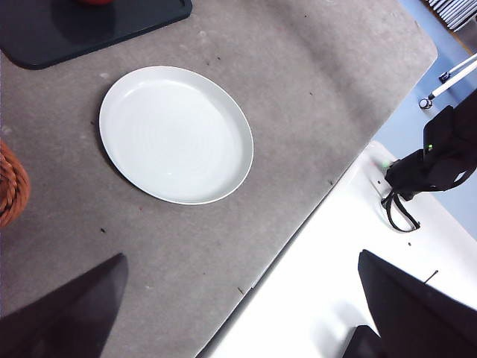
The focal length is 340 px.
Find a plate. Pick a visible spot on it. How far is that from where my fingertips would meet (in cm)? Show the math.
Where the fingertips would meet: at (246, 260), depth ≈ 12.3 cm
Plate: at (175, 133), depth ≈ 41.8 cm
Forward = object depth − fingertip depth = 41.8 − 12.3 = 29.5 cm
Right of the fingertips ≈ -8.6 cm
Down from the fingertips ≈ -8.6 cm
Total distance = √(forward² + right² + down²) = √(29.5² + (-8.6)² + (-8.6)²) = 31.9 cm
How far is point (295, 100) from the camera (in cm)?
54.8
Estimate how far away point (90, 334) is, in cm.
9.9
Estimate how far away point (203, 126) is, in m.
0.442
